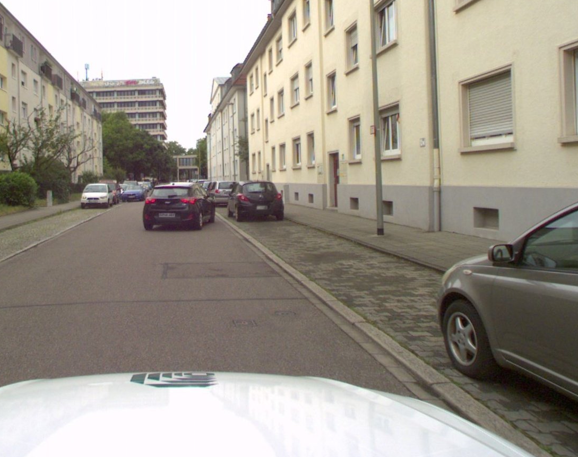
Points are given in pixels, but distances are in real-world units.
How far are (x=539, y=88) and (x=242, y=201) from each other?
10358mm

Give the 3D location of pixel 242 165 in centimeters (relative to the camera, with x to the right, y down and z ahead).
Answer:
(-475, -588, 4935)

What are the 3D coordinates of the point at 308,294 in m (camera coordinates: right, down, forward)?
(0.16, 0.83, 6.99)

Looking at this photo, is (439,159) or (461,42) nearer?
(461,42)

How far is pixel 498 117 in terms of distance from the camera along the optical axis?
11.3m

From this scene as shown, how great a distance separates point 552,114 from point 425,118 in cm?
394

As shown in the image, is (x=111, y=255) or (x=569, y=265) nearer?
(x=569, y=265)

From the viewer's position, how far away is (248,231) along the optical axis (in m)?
14.9

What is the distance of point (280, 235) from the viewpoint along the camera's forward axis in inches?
545

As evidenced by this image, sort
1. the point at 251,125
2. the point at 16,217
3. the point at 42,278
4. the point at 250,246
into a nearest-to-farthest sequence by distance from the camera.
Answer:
the point at 42,278 → the point at 250,246 → the point at 16,217 → the point at 251,125

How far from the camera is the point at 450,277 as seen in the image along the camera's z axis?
178 inches

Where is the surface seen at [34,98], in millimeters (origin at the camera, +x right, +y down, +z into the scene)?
(-23913, -11967, 43723)

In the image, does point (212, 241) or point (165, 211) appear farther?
point (165, 211)

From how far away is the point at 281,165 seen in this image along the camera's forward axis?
31.1 meters

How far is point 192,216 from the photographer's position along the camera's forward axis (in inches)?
587

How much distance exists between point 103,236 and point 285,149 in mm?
17984

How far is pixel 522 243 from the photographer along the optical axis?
4.07 meters

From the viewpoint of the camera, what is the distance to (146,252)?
34.9 feet

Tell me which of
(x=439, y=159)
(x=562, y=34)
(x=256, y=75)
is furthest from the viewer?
(x=256, y=75)

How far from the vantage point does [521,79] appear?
10.3m

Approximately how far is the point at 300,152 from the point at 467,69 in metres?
13.9

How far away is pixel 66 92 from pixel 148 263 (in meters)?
58.2

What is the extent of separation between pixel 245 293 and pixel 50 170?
3649 centimetres
